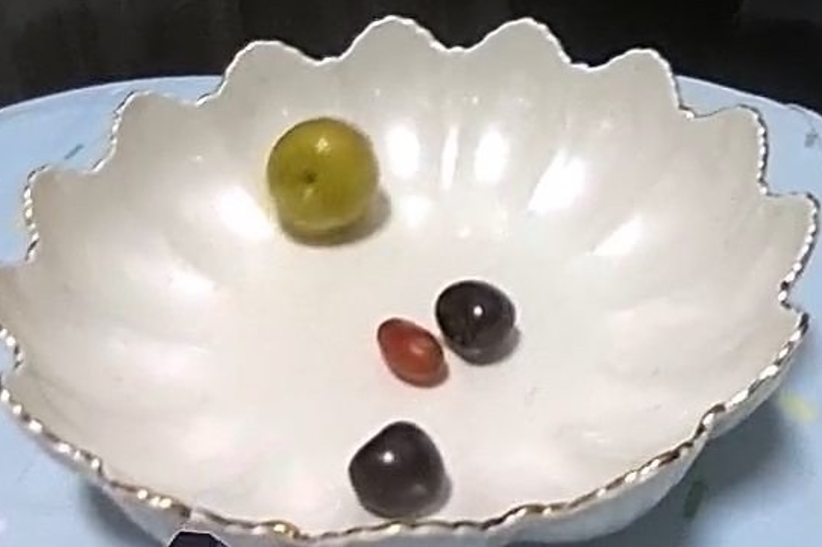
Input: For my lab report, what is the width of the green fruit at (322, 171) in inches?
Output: 1.8 in
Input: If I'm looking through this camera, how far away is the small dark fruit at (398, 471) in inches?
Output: 10.7 in
